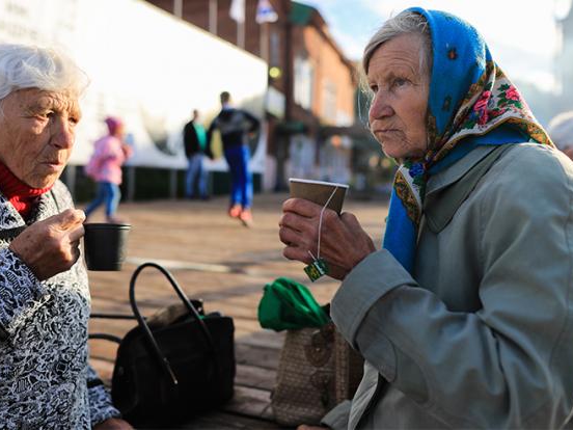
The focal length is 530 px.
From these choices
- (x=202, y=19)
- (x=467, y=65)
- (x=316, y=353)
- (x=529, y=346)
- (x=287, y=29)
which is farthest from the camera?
(x=287, y=29)

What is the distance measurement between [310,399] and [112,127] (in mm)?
6314

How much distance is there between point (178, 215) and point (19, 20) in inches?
177

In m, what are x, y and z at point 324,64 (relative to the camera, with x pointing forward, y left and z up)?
(29.41, -2.12, 8.39)

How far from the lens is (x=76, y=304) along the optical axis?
1528mm

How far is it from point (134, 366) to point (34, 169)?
35.9 inches

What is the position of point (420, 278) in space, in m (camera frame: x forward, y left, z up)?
(1.14, -0.29, -0.14)

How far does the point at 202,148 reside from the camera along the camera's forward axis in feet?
47.3

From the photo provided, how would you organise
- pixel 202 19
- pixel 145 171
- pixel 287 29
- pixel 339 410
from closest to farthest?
pixel 339 410, pixel 145 171, pixel 202 19, pixel 287 29

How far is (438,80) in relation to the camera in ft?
3.61

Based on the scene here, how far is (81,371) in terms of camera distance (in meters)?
1.56

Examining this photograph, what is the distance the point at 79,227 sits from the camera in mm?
1336

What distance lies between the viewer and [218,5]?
20.0 metres

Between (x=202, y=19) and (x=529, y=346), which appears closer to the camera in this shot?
(x=529, y=346)

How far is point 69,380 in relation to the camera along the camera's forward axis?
1490 mm

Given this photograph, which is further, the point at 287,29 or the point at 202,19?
the point at 287,29

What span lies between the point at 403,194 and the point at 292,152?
77.0ft

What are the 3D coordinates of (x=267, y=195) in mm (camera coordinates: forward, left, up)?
(19578, 715, 715)

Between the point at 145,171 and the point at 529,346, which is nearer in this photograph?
the point at 529,346

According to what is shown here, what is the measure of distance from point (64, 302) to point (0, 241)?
0.24 meters

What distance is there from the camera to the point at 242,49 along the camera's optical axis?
19.2m

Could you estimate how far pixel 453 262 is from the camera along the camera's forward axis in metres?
1.03

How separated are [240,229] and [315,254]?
25.0ft
